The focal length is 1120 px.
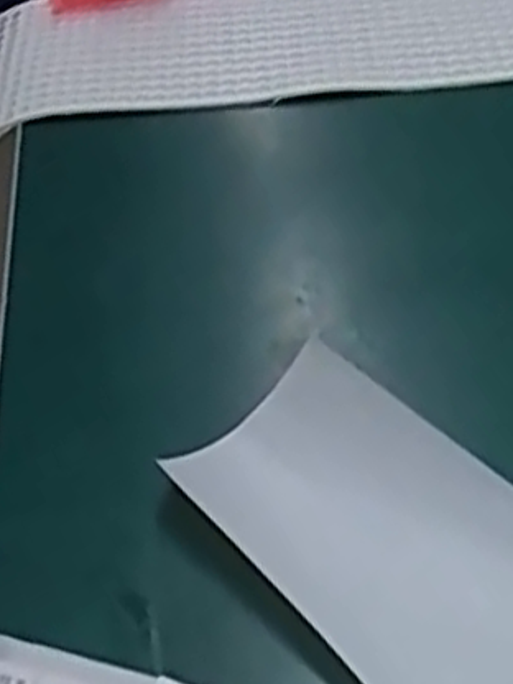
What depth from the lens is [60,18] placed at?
64.6 cm

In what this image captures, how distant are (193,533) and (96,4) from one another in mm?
360

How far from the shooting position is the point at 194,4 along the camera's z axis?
2.076 feet

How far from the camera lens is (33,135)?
0.580 m

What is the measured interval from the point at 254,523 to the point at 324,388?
5.8cm

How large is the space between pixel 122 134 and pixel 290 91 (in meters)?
0.090

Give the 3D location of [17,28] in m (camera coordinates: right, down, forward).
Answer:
(-0.143, -0.188, 0.652)

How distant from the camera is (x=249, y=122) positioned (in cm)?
56.6

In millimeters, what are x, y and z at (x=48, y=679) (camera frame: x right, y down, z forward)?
(-68, 109, 371)

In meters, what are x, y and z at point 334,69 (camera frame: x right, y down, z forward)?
(0.041, -0.143, 0.586)

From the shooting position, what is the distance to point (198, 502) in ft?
1.347

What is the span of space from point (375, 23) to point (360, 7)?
1.6 cm

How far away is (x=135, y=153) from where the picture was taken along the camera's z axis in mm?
578

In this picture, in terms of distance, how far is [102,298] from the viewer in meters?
0.564

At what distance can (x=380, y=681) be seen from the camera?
37.8cm

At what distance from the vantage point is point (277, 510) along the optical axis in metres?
0.411
